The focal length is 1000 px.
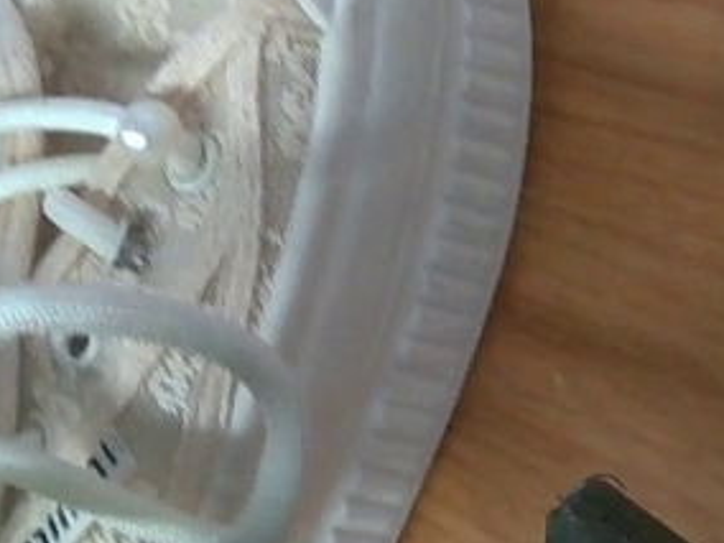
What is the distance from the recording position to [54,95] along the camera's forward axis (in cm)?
17.5

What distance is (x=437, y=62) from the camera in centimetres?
14.2

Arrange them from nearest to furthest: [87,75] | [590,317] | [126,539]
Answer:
[126,539] → [590,317] → [87,75]

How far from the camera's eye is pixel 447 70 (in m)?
0.14

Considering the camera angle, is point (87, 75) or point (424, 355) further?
point (87, 75)

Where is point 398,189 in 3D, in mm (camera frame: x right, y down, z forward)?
(5, -11, 140)

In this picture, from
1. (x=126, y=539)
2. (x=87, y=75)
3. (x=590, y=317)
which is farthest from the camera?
(x=87, y=75)

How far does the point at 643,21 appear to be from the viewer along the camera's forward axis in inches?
6.13

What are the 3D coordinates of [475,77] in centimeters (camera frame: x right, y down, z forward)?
(1.6, -2.8, 14.7)

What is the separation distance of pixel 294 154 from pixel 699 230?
0.06 meters

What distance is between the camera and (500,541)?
0.16m

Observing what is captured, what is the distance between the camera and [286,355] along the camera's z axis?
133 mm

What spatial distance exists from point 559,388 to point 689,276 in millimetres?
25

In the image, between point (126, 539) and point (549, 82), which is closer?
point (126, 539)

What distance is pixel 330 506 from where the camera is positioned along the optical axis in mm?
147

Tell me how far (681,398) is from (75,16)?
0.12 metres

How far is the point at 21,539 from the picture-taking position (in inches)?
5.37

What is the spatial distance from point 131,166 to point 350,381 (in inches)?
1.72

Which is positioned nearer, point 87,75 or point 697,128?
point 697,128

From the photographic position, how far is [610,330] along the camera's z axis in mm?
152

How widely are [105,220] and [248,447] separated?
0.125 feet

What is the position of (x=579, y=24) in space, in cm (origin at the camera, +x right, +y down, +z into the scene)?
(3.4, -3.9, 16.1)

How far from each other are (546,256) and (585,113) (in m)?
0.02
